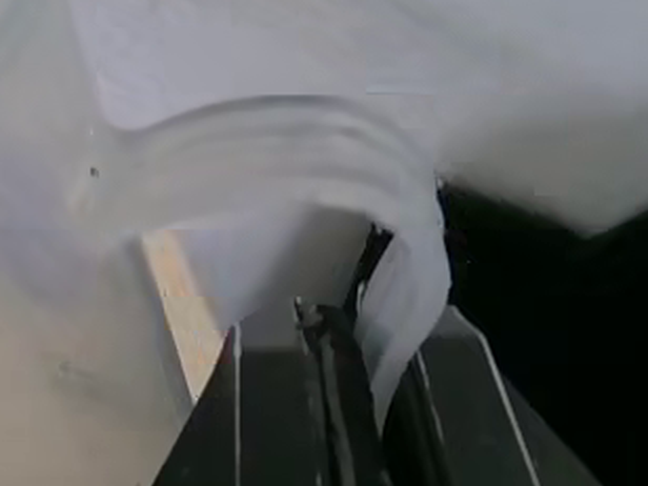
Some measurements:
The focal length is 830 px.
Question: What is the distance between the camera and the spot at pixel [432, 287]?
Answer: Somewhere near 2.7 inches.

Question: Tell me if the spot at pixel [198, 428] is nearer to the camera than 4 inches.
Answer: Yes.

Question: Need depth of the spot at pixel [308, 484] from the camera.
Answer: About 2.4 inches from the camera.

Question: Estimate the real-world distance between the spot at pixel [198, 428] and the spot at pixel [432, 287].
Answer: Around 0.9 inches, point to point.

